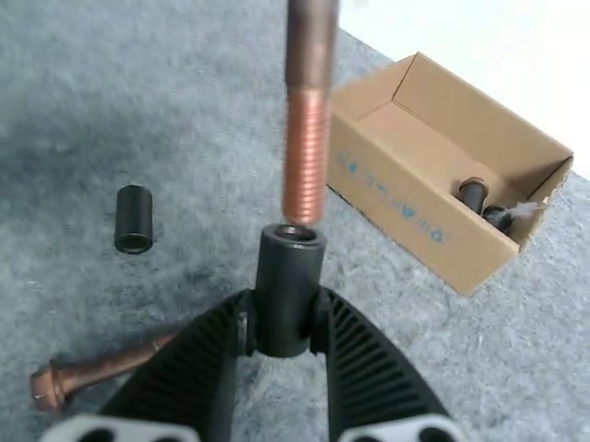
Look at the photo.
> In this image, is the spare bolt seen at [102, 373] over 400 millimetres away from the camera?
No.
> How much distance lies between the spare sleeve seen at [134, 220] and the spare bolt seen at [102, 373], point to point? I need it in millimeters.
76 millimetres.
> Camera-to-spare sleeve seen at [134, 220] range? I need it in millimeters.
211 millimetres.
> How long would a straight line from the black sleeve seen at [288, 277] to point [508, 293] be? I need it in millimeters.
208 millimetres.
> What's nearer the camera in this picture, the black sleeve seen at [288, 277] or point [407, 28]?
The black sleeve seen at [288, 277].
> Which is nearer to us in this shot, point [437, 156] or point [103, 323]?
Point [103, 323].
